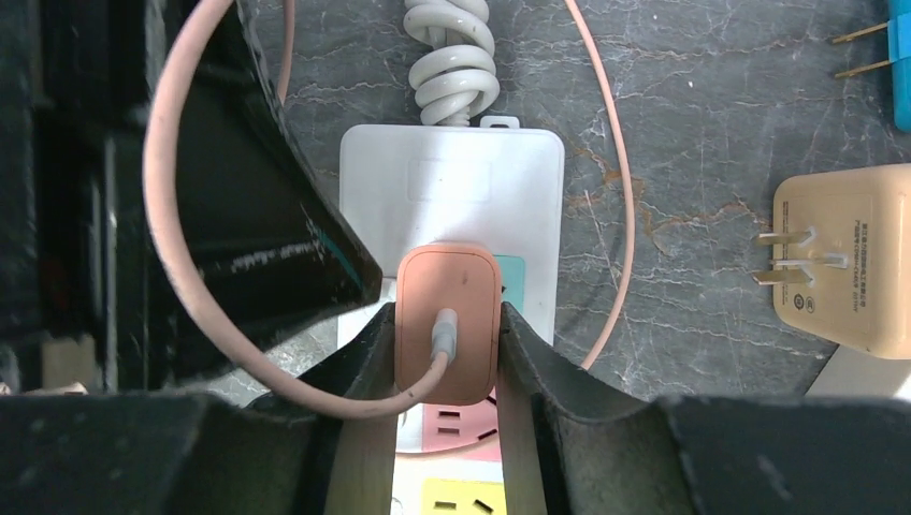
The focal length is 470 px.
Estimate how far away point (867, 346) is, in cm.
13.7
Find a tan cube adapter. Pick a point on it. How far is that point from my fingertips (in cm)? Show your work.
Where the fingertips would meet: at (448, 311), depth ≈ 15.0 cm
Tan cube adapter: at (839, 274), depth ≈ 14.6 cm
Ahead = object depth - fingertip depth = 14.6 - 15.0 = -0.4 cm
Right of the fingertips ≈ 12.5 cm
Down from the fingertips ≈ -1.2 cm
Straight-line distance = √(ahead² + right² + down²) = √((-0.4)² + 12.5² + (-1.2)²) = 12.6 cm
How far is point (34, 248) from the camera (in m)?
0.071
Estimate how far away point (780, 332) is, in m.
0.187
